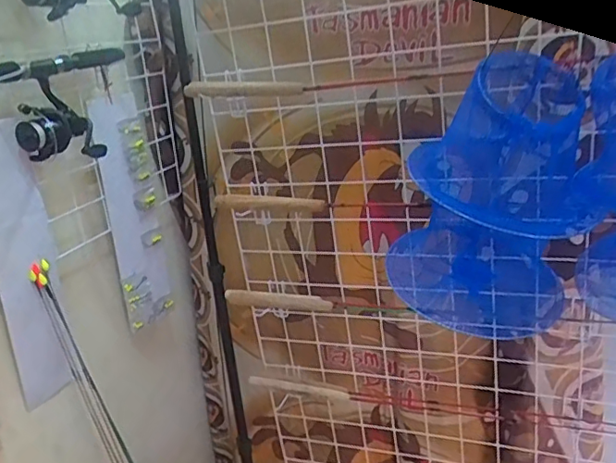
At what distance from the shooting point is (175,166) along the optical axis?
104.2cm

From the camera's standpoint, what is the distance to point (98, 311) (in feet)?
3.030

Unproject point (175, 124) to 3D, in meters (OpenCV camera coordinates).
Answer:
(-0.252, -0.203, 1.020)

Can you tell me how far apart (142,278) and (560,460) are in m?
0.777

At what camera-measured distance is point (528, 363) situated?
83.1 centimetres

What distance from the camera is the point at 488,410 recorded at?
0.883 metres

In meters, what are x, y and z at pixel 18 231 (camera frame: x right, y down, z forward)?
(-0.395, -0.001, 0.733)

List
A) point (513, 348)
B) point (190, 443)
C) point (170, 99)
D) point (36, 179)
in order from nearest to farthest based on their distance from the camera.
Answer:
point (36, 179) → point (513, 348) → point (170, 99) → point (190, 443)

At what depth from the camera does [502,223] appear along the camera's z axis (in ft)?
2.439

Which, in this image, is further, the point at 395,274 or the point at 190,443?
the point at 190,443

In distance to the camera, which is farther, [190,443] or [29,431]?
[190,443]

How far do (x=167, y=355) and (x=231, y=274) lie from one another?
25.9cm

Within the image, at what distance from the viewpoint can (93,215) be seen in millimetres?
870

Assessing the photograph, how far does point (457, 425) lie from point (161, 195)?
68.6 centimetres

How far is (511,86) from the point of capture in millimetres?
661

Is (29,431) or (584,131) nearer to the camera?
(584,131)

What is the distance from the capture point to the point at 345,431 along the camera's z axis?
1.004 meters

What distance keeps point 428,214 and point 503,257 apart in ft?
0.415

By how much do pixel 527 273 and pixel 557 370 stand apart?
220 millimetres

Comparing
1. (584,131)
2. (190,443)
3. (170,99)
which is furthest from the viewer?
(190,443)

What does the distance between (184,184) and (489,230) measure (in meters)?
0.588

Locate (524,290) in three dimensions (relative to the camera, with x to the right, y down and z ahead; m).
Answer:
(0.312, 0.085, 0.773)

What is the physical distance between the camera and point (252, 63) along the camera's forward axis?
0.815m
